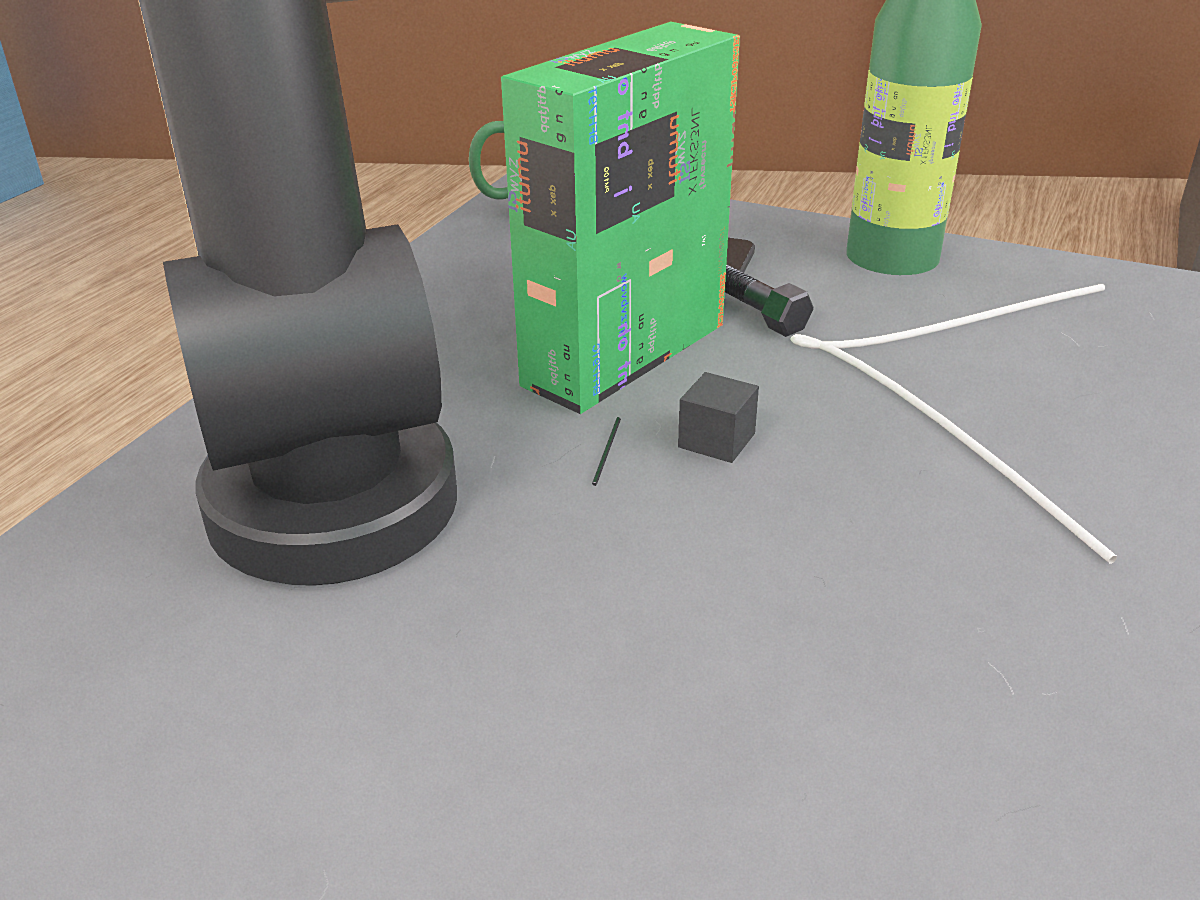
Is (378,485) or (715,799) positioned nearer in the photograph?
(715,799)

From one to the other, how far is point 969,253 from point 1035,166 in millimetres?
2680

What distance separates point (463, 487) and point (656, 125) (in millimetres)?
248

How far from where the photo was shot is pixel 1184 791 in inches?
18.85

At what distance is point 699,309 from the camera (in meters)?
0.794

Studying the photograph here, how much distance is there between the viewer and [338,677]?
53.9 cm

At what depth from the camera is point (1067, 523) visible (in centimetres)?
62.4

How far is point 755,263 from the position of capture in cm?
91.5

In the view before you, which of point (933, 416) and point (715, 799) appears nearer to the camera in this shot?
point (715, 799)

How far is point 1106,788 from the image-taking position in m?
0.481

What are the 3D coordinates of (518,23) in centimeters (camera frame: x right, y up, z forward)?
(-23.4, 122.7, 320.7)

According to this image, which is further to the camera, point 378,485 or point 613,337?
point 613,337

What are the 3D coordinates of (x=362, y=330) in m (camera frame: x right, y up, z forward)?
(-0.116, 0.058, 0.544)

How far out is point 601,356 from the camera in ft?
2.370

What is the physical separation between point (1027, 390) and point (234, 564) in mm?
516

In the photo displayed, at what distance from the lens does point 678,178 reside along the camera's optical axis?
2.346 ft

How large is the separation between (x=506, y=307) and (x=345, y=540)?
1.067ft

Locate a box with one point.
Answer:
(619, 206)
